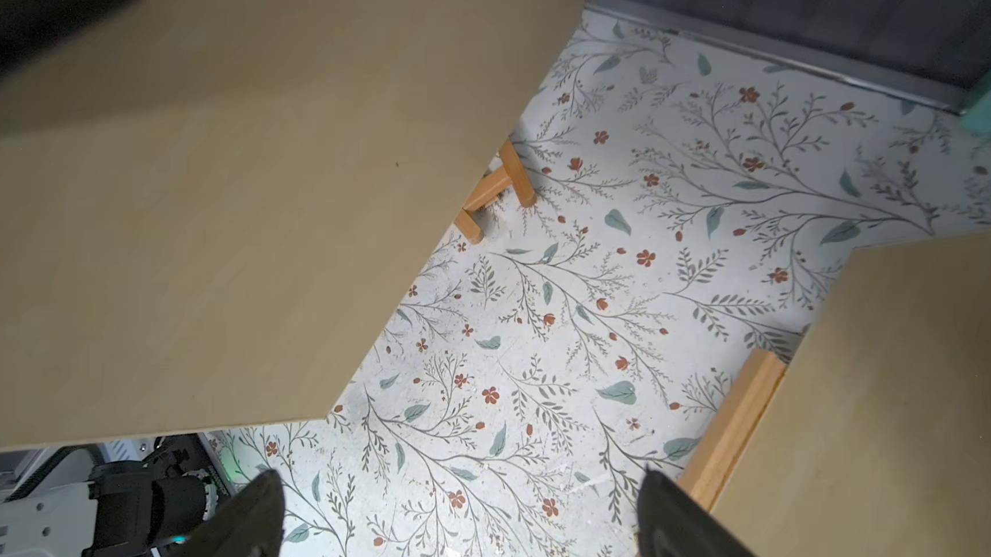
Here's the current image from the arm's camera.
<question>How far must the arm move sideways so the gripper is aligned with the large pale plywood board located at (x=198, y=175)?
A. left by 9.6 cm B. right by 9.6 cm</question>
<answer>A</answer>
<question>Am I supposed to move up or down in my camera frame to point at the large pale plywood board located at (x=198, y=175)?
A. up B. down</question>
<answer>A</answer>
<question>What's the approach-axis offset to the large pale plywood board located at (x=198, y=175) from the fingertips?
A. 14.7 cm B. 7.5 cm C. 10.5 cm</question>
<answer>B</answer>
